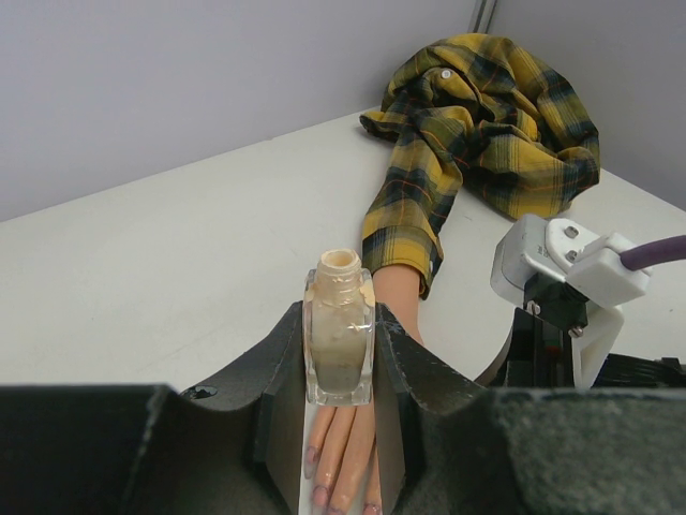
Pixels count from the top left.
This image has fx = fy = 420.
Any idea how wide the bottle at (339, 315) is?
roughly 0.8 in

